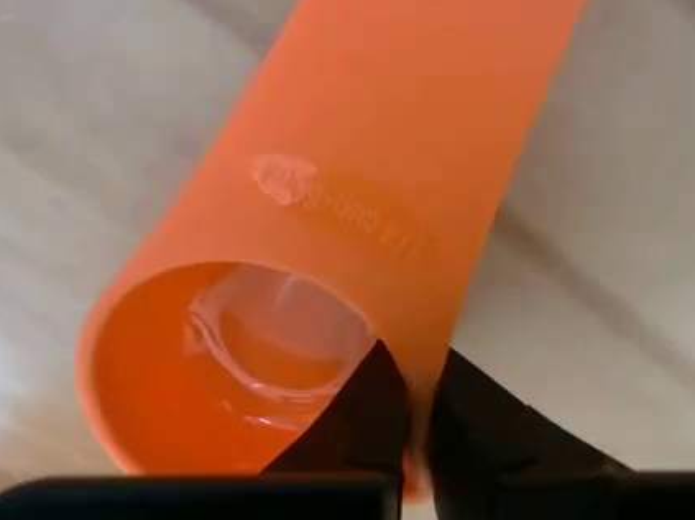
> From where this photo was taken, how far away is the orange measuring cup at (x=332, y=217)? Round it.
8 cm
> Determine whether the surface at (x=55, y=82) is located at a distance greater than 23 cm from the camera. Write 1 for yes and 0 for no.
0
> What's the camera's distance to the surface at (x=566, y=120)? Round it.
8 cm
> Please give distance of the surface at (x=455, y=356) from the orange measuring cup at (x=332, y=217). Round it.
3 cm
> Give me the depth of the surface at (x=81, y=383). Round it.
9 cm
> Estimate the distance between the camera and the surface at (x=242, y=91). Round it.
9 cm
> Camera-to-surface at (x=455, y=356) range? Round it.
9 cm
